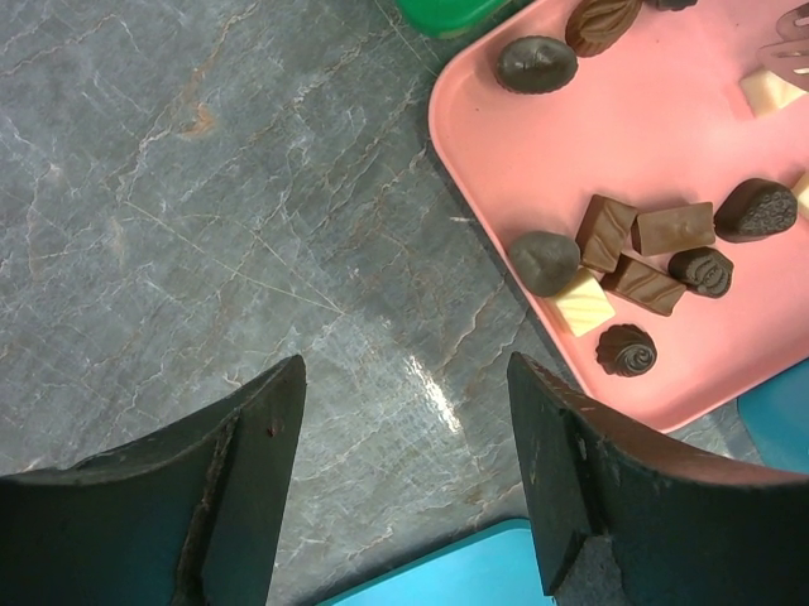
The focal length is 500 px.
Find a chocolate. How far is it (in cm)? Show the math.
Location: (760, 208)
Opposite edges: (755, 178), (755, 239)
Apparent size = 239 − 178 = 61 px
True size ≈ 2.9 cm
Distance = focal length × true size / apparent size = 500 × 2.9 / 61 = 23.8 cm
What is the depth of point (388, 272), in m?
0.261
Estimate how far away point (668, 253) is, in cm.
23.8
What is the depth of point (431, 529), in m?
0.293
